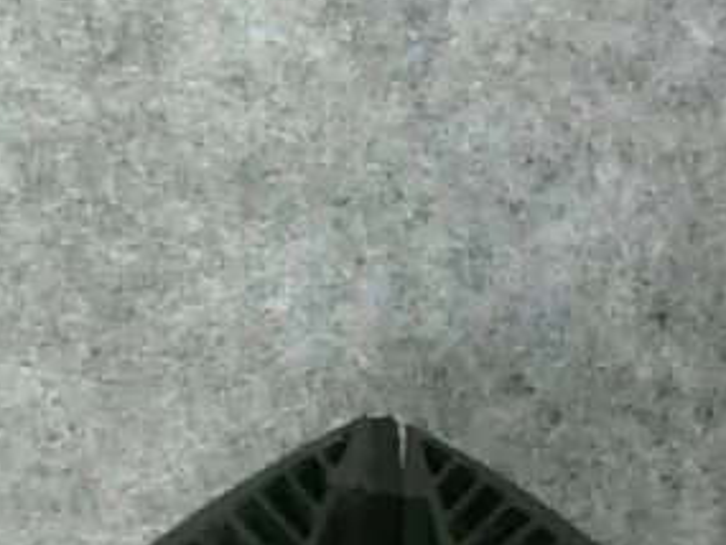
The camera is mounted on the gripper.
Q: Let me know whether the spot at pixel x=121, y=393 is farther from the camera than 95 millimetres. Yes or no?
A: yes
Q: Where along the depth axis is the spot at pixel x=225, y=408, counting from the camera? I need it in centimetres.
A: 14 centimetres
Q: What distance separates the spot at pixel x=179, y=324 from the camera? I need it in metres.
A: 0.15 metres
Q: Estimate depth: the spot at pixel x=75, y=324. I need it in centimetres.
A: 15 centimetres
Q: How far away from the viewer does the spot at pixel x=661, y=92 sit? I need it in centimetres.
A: 15 centimetres
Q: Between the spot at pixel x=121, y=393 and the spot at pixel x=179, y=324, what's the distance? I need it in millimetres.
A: 11 millimetres
